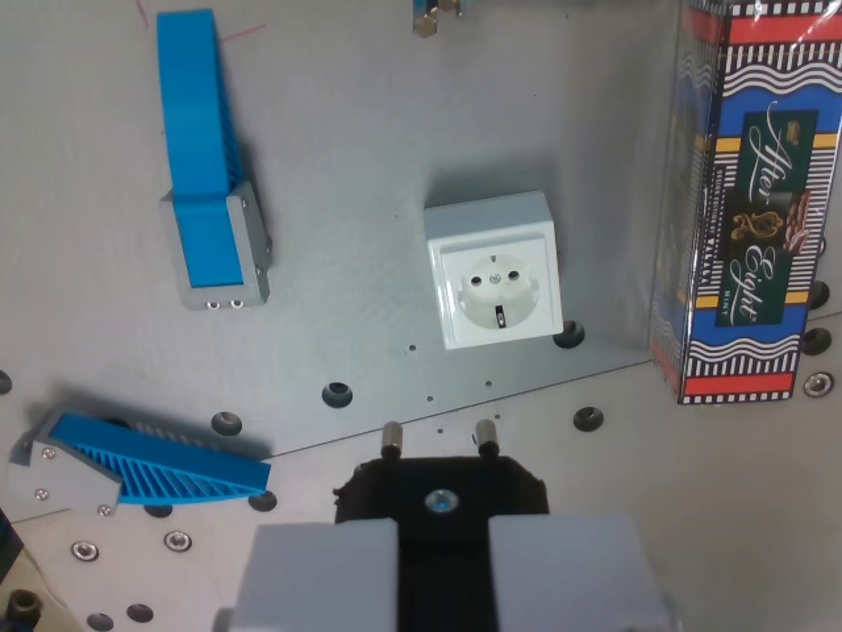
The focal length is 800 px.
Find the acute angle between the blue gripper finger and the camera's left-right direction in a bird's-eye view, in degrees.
87

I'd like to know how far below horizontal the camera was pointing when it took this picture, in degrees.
63

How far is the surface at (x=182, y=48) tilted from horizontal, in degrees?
26

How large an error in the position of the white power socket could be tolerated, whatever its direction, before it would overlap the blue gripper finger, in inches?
3.6

